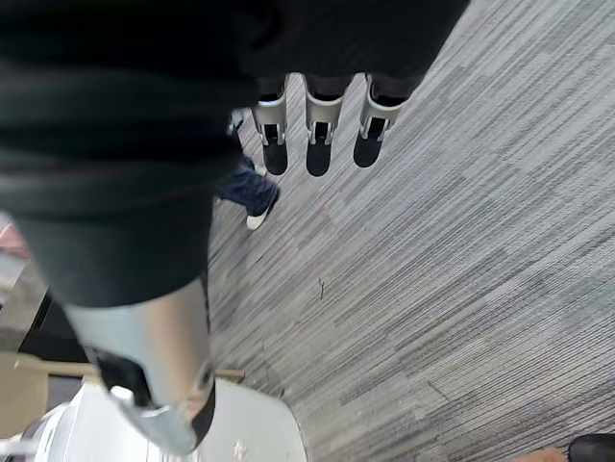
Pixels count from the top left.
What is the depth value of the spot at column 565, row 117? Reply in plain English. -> Approximately 28.6 inches.
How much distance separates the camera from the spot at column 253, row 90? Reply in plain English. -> Its depth is about 2.5 inches.
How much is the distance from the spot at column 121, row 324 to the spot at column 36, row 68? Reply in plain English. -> Close to 2.4 inches.
